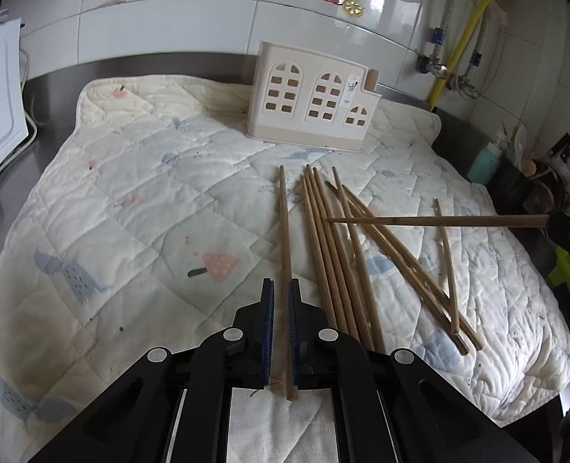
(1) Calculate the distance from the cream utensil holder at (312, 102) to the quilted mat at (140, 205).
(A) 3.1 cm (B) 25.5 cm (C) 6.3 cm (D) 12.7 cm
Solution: B
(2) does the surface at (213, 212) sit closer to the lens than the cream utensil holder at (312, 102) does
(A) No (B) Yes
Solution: B
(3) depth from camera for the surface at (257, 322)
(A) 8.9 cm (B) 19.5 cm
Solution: A
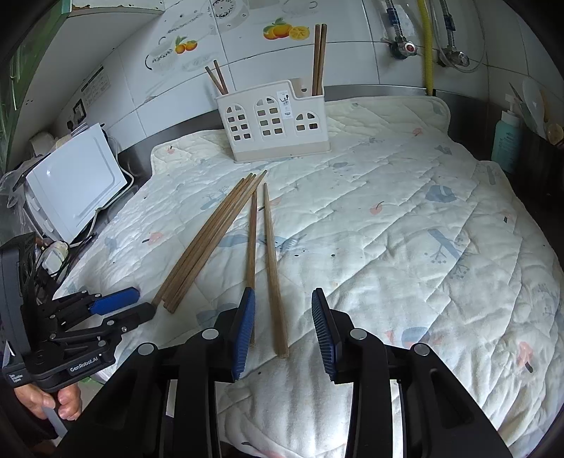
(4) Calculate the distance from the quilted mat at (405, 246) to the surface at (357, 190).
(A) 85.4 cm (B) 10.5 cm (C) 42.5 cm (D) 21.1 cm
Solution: B
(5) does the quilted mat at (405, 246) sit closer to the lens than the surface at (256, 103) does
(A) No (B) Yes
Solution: B
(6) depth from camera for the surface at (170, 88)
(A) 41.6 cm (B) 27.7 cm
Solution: A
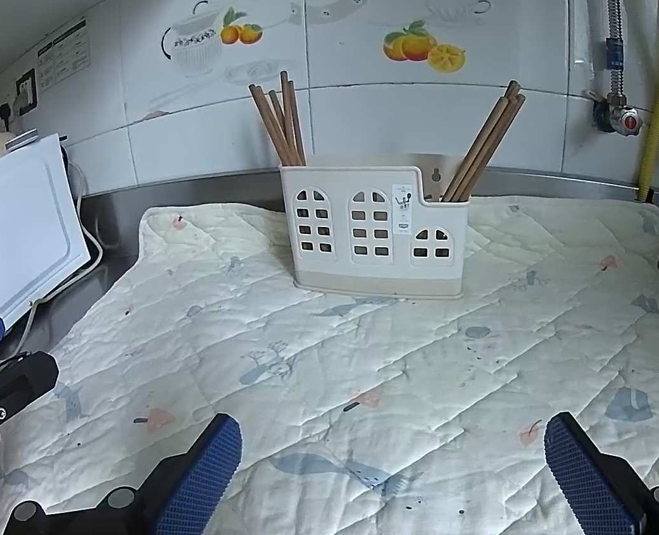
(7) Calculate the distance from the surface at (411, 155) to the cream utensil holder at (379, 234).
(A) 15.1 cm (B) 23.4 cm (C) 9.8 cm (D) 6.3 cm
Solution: C
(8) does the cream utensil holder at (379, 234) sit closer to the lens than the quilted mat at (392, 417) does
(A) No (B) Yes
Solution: A
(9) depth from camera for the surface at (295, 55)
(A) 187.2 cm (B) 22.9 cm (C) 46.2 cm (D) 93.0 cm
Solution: C
